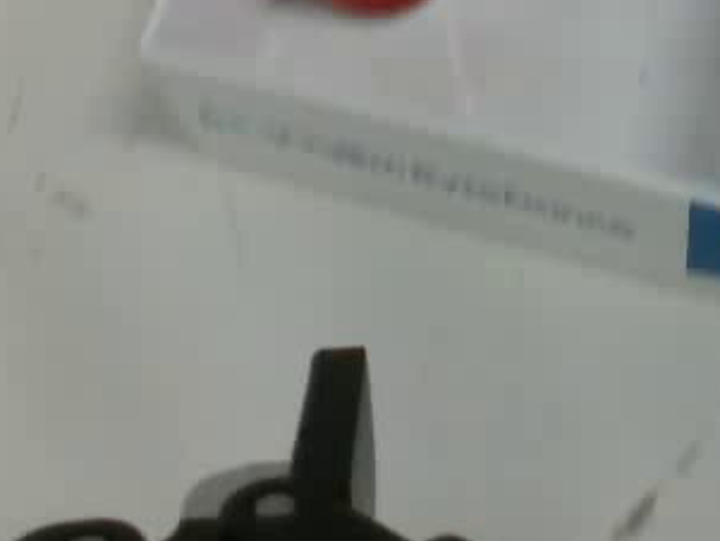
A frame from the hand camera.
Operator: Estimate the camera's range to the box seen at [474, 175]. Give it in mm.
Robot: Estimated at 449 mm.
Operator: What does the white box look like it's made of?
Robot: It looks like it's made of thin cardboard.
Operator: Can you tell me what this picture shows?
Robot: A blurry close view of a pale, scuffed surface with a white box that has printed text and a blue patch, a bit of something red at the top edge, and a black gripper at the bottom.
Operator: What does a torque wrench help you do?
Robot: It helps you tighten a bolt or nut to a specific torque.
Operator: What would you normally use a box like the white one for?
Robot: It is normally used to hold and protect a product.
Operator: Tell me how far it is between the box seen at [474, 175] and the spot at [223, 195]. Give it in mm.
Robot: About 106 mm apart.
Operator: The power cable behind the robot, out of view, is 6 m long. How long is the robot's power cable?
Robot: It's 6 m long.
